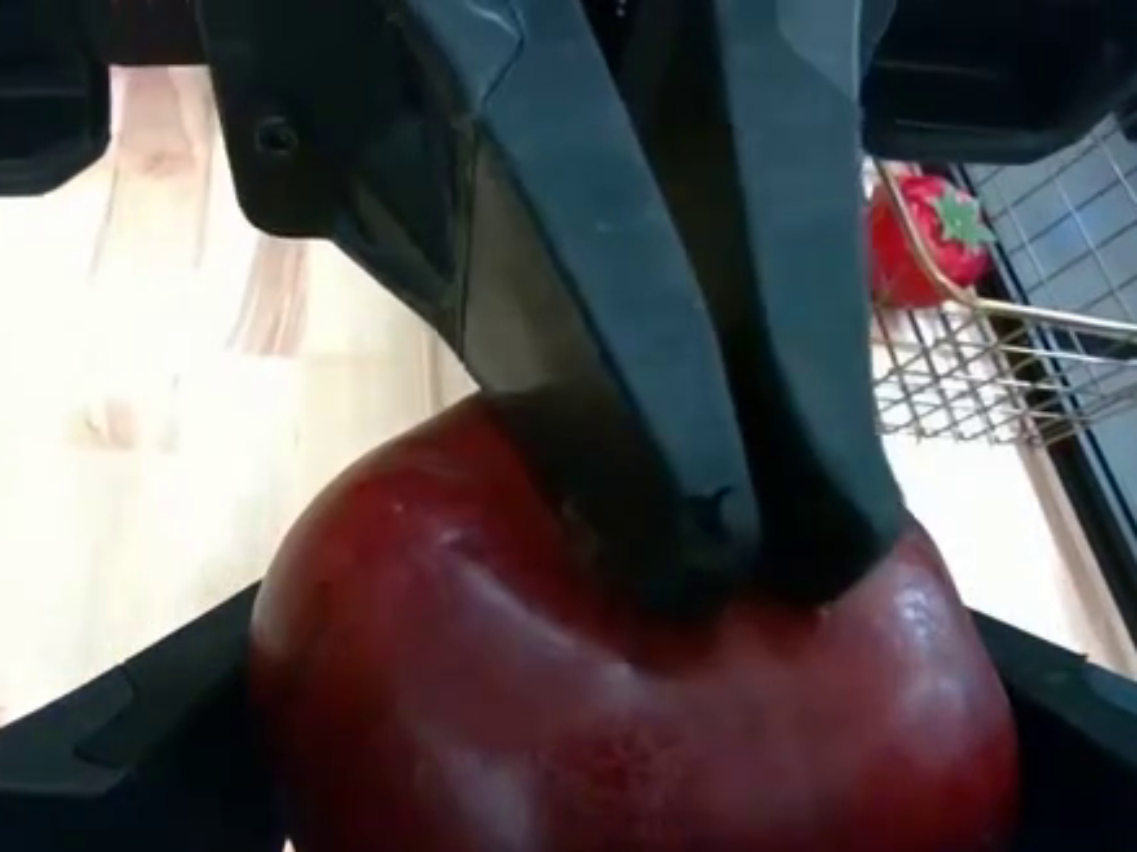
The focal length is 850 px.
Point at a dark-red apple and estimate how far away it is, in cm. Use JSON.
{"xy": [628, 700], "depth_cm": 6.1}
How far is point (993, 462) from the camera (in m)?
0.450
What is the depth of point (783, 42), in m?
0.066
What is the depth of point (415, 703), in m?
0.063
